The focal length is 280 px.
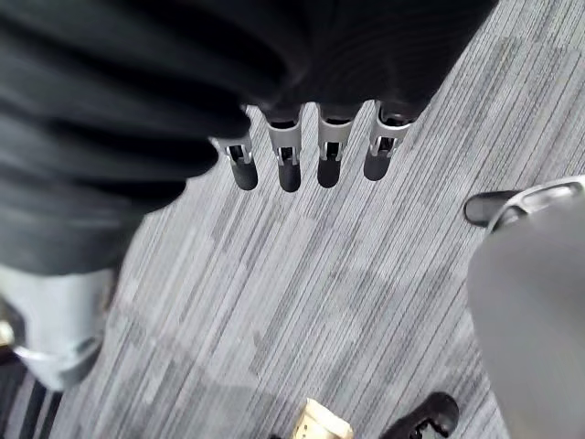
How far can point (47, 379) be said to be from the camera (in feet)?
0.41

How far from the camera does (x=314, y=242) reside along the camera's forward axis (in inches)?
25.26

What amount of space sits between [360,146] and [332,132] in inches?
20.27

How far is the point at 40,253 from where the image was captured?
8.3 centimetres

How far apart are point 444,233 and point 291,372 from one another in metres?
0.45

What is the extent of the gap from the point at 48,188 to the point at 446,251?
60.5 centimetres

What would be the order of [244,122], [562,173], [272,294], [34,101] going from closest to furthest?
1. [34,101]
2. [244,122]
3. [562,173]
4. [272,294]

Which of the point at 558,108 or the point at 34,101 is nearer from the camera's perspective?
the point at 34,101

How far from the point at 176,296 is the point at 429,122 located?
75.5cm

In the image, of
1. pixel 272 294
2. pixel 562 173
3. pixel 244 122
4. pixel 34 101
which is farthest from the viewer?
pixel 272 294

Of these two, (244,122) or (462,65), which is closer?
(244,122)

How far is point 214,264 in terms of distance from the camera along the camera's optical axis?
2.431 feet

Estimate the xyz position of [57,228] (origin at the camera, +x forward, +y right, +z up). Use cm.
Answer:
(7.8, -6.5, 0.1)

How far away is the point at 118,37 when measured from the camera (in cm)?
4.4

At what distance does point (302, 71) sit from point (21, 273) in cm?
10.4

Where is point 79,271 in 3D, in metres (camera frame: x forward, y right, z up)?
(0.092, -0.069, -0.014)

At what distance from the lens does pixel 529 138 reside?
497mm

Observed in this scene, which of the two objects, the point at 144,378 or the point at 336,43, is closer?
the point at 336,43

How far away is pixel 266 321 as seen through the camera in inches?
26.57

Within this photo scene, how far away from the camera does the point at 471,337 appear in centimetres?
51.7

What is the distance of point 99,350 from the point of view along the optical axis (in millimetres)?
135

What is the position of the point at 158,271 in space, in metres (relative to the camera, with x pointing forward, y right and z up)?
(0.807, -0.369, -0.120)
